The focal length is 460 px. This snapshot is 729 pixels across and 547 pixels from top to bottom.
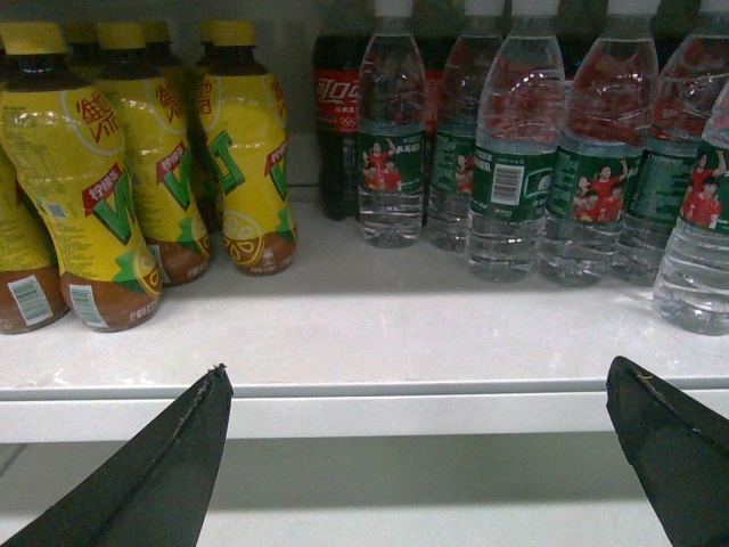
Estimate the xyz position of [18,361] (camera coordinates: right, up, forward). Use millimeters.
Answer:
(-250, -53, 319)

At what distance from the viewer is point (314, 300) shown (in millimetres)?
388

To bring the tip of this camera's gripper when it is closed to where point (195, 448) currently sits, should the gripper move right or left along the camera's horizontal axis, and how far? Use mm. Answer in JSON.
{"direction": "left", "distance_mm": 41}

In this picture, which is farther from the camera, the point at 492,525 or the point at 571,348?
the point at 492,525

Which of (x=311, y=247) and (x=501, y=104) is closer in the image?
(x=501, y=104)

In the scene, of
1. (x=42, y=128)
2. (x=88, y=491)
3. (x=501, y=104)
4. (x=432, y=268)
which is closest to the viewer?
(x=88, y=491)

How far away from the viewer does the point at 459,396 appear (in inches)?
11.76

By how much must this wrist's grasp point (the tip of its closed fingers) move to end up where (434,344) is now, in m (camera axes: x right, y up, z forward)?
(0.035, -0.020, 0.237)

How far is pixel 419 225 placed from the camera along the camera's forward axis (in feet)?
1.563

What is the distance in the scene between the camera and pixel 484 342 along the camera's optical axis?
13.37 inches

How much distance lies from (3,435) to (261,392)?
0.165 meters

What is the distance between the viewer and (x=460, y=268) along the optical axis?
435 mm

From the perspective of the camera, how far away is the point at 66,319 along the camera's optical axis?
36.1 centimetres

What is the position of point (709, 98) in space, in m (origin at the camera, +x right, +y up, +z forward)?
(0.239, 0.135, 0.324)

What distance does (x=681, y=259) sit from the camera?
33.0 cm

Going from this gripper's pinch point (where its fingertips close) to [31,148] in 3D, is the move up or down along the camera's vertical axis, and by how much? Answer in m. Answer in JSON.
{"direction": "up", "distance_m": 0.105}

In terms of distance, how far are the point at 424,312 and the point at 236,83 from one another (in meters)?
0.227

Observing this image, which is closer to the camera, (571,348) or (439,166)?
(571,348)

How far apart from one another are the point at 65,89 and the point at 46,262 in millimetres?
137

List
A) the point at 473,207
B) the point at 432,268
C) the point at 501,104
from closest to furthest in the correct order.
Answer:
the point at 501,104 < the point at 473,207 < the point at 432,268

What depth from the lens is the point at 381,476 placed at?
0.518 m

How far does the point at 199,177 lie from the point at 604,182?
0.346 metres

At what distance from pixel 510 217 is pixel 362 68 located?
18.3 cm

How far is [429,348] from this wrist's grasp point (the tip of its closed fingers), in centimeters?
23.6

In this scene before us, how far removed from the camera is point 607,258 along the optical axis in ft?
1.286

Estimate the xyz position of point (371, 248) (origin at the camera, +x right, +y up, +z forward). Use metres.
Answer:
(-0.003, 0.039, 0.472)

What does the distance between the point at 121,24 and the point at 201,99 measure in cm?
6.9
